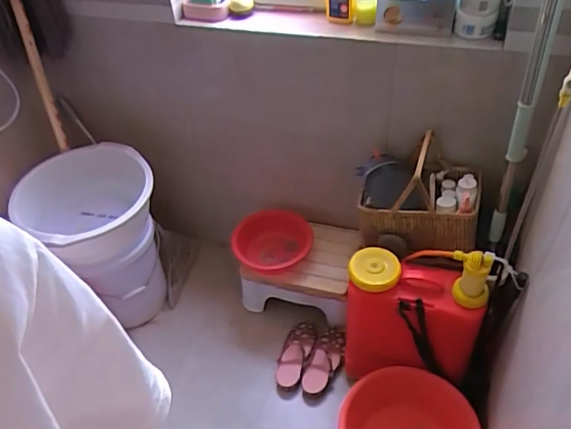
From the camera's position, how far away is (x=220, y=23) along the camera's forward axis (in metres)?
1.375

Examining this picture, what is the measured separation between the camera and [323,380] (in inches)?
59.83

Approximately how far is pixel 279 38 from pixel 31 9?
2.381 feet

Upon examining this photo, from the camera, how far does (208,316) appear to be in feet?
5.718

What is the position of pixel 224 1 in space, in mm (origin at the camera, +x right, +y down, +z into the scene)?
(-162, -567, 1361)

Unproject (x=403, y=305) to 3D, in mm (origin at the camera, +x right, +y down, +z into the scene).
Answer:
(291, 225, 1261)

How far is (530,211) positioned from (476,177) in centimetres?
25.5

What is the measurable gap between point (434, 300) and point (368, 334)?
22.8 centimetres

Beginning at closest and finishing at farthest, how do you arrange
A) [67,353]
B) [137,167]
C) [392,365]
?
[67,353] < [392,365] < [137,167]

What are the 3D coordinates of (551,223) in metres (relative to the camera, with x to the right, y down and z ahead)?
(0.530, 0.018, 1.018)

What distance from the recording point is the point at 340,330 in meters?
1.617

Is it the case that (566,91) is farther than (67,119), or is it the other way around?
(67,119)

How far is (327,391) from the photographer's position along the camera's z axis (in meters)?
1.500

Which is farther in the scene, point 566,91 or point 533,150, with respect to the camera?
point 533,150

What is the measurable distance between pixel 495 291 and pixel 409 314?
0.799 feet

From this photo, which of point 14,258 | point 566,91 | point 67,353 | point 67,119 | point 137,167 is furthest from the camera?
point 67,119

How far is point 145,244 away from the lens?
167.2 centimetres

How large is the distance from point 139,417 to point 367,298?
1.008 m

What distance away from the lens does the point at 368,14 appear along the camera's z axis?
1343 mm

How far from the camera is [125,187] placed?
1.574 metres

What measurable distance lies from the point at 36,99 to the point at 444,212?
1.208 metres

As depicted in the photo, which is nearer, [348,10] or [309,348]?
[348,10]

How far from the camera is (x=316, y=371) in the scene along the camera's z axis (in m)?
1.541
